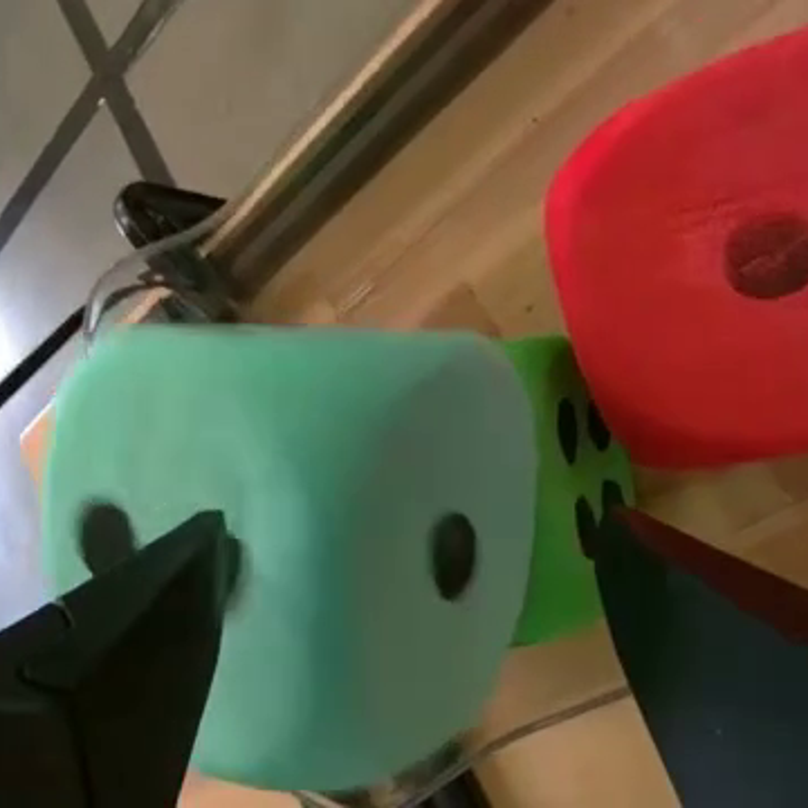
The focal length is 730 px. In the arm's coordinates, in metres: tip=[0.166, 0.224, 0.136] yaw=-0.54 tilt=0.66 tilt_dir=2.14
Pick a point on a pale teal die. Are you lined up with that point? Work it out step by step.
Pale teal die: at (297, 517)
Where the gripper would land if lowered straight down: (535, 488)
Gap right in the picture ≈ -0.017 m
Gap up in the picture ≈ 0.003 m
Picture right, in the arm's axes = (cos(yaw), sin(yaw)) = (cos(-0.54), sin(-0.54)) = (0.858, -0.514)
Picture up, in the arm's axes = (-sin(yaw), cos(yaw)) = (0.514, 0.858)
Move = gap right × picture right + gap up × picture up = -0.017 × (0.858, -0.514) + 0.003 × (0.514, 0.858) = (-0.013, 0.011) m
Target = tip + move = (0.166, 0.224) + (-0.013, 0.011) = (0.153, 0.235) m
Distance to move = √((-0.013)² + 0.011²) = 0.017 m
Lined up (within 0.02 m)? 0.017 < 0.02, so yes
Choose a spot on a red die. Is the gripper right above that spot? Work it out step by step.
Red die: at (804, 248)
Where the gripper would land if lowered straight down: (535, 488)
Gap right in the picture ≈ 0.045 m
Gap up in the picture ≈ 0.047 m
Picture right, in the arm's axes = (cos(yaw), sin(yaw)) = (cos(-0.54), sin(-0.54)) = (0.858, -0.514)
Picture up, in the arm's axes = (-sin(yaw), cos(yaw)) = (0.514, 0.858)
Move = gap right × picture right + gap up × picture up = 0.045 × (0.858, -0.514) + 0.047 × (0.514, 0.858) = (0.063, 0.017) m
Target = tip + move = (0.166, 0.224) + (0.063, 0.017) = (0.229, 0.241) m
Distance to move = √(0.063² + 0.017²) = 0.065 m
Lined up (within 0.02 m)? 0.065 ≥ 0.02, so no
